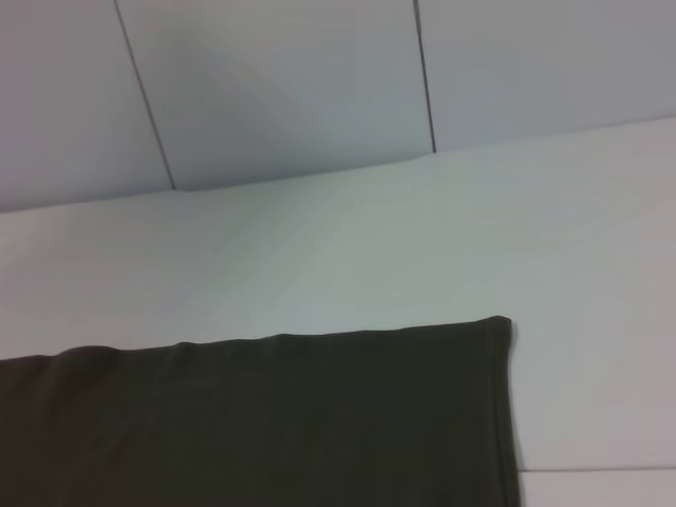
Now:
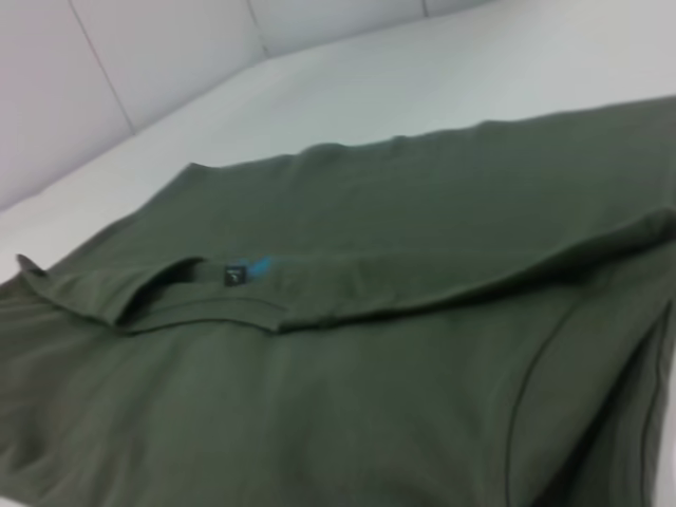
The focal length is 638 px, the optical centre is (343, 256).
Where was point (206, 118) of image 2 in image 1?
out of view
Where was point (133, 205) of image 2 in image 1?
out of view
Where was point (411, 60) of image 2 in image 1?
[152, 268]
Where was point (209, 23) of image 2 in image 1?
out of view
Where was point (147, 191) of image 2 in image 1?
out of view
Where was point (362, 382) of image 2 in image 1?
out of view
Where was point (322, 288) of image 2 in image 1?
out of view
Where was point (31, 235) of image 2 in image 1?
out of view
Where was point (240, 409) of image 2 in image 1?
out of view
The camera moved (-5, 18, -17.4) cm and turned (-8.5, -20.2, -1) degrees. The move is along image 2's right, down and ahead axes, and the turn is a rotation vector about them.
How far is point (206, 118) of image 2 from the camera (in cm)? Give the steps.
Match in image 1: out of view, so can't triangulate
Estimated depth ≈ 104.5 cm
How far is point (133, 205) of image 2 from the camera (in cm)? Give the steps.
Match in image 1: out of view, so can't triangulate
Estimated depth ≈ 73.2 cm
